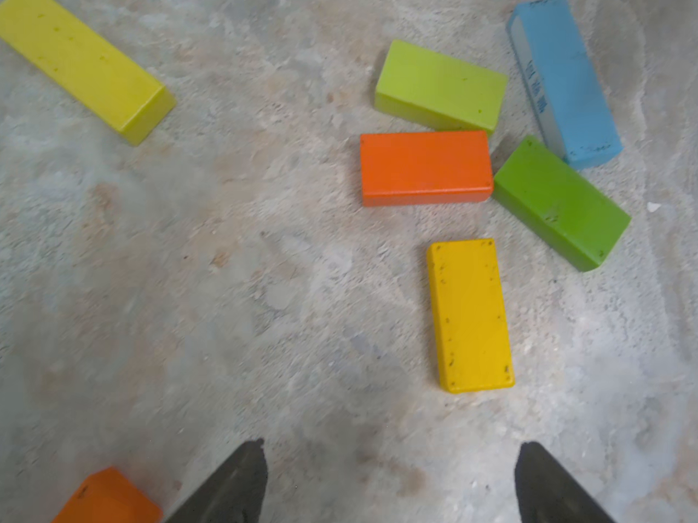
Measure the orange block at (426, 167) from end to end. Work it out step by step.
True size ≈ 5.8 cm
Edge pixels: (361, 170), (490, 165)
Size in the image = √((490 − 361)² + (170 − 165)²) = 129 px
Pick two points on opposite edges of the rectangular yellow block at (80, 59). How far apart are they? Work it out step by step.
True size ≈ 2.7 cm
Edge pixels: (60, 84), (100, 36)
Size in the image = √((100 − 60)² + (84 − 36)²) = 62 px
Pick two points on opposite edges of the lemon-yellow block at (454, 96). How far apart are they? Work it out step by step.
True size ≈ 5.8 cm
Edge pixels: (381, 73), (499, 111)
Size in the image = √((499 − 381)² + (111 − 73)²) = 124 px
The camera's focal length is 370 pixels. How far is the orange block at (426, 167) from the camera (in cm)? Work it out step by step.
Depth = focal length × true size ÷ size in the image = 370 × 5.8 ÷ 129 = 16.6 cm
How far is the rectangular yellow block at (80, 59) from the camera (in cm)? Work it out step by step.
Depth = focal length × true size ÷ size in the image = 370 × 2.7 ÷ 62 = 16.1 cm
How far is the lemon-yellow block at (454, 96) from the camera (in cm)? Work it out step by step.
Depth = focal length × true size ÷ size in the image = 370 × 5.8 ÷ 124 = 17.3 cm
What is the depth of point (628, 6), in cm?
20.7
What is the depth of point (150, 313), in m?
0.154
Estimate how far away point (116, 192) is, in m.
0.165
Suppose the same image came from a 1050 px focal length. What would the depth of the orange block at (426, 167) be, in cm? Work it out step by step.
Depth = focal length × true size ÷ size in the image = 1050 × 5.8 ÷ 129 = 47.2 cm
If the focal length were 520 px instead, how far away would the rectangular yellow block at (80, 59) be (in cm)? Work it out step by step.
Depth = focal length × true size ÷ size in the image = 520 × 2.7 ÷ 62 = 22.6 cm
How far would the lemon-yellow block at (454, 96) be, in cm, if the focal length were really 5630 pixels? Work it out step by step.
Depth = focal length × true size ÷ size in the image = 5630 × 5.8 ÷ 124 = 263.3 cm
